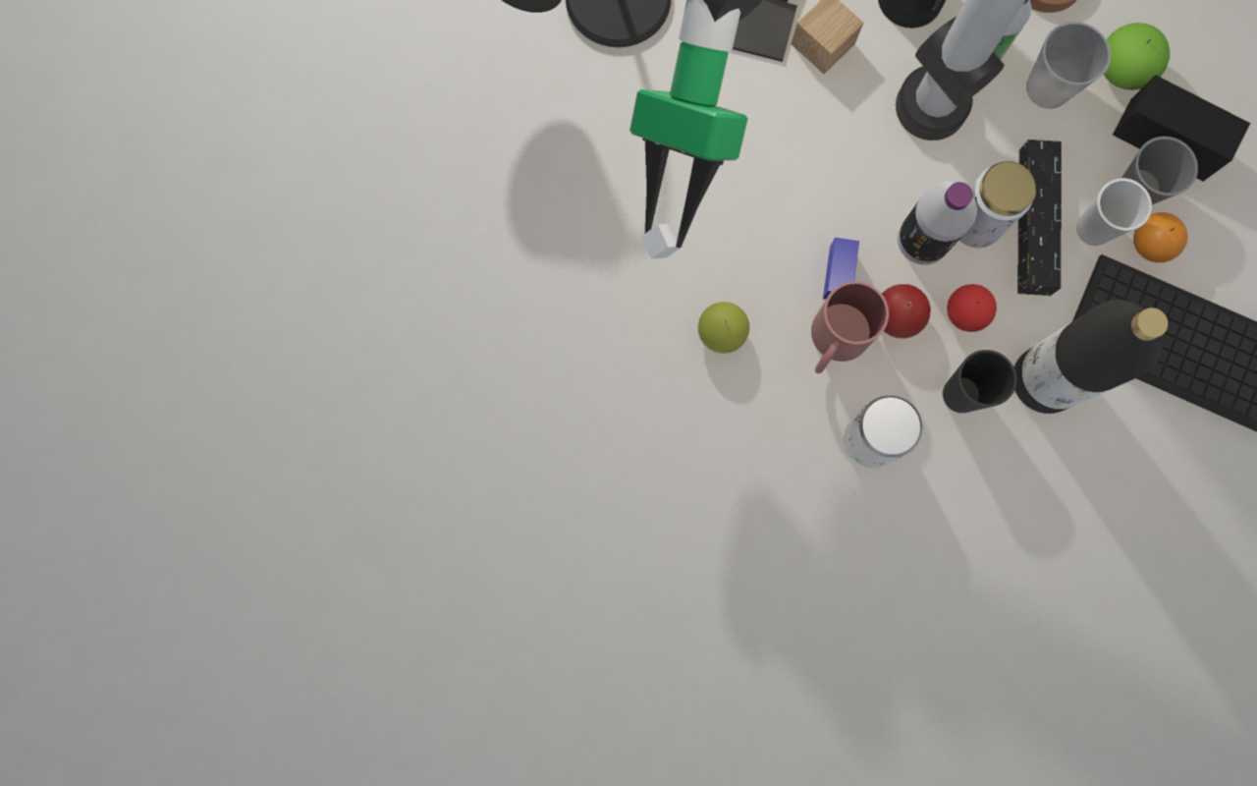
depth of the cup at x=1069, y=61
Give it in metres.
1.56 m
depth of the bottle at x=1090, y=356
Give it in metres.
1.28 m
depth of the spot at pixel x=949, y=209
Give it in metres.
1.40 m
depth of the spot at pixel x=187, y=116
Give it in metres.
1.58 m
depth of the mug at x=849, y=320
Give it in metres.
1.53 m
depth of the spot at pixel x=677, y=311
Give it in metres.
1.53 m
